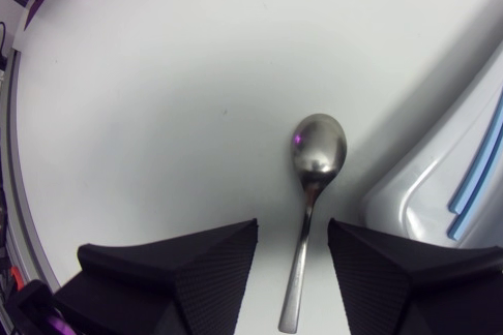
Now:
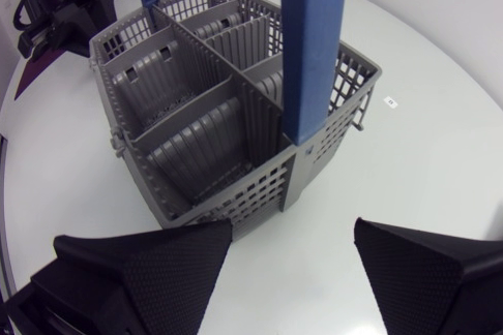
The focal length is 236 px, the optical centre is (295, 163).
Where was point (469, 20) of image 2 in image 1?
out of view
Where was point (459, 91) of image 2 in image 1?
out of view
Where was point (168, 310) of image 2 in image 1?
on the gripper
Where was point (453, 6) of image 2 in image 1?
out of view
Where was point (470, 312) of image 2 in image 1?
on the gripper
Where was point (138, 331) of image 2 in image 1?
on the gripper
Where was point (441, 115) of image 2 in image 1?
out of view
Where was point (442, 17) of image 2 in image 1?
out of view
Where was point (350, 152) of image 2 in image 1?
out of view
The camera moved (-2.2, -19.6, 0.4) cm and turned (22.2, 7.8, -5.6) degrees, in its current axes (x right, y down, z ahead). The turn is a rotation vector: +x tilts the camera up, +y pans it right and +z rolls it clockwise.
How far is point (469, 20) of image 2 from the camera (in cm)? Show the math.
Match in image 1: out of view, so can't triangulate
Depth by eye ≈ 30.4 cm
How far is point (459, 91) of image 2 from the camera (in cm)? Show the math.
Match in image 1: out of view, so can't triangulate
Depth by eye ≈ 32.9 cm
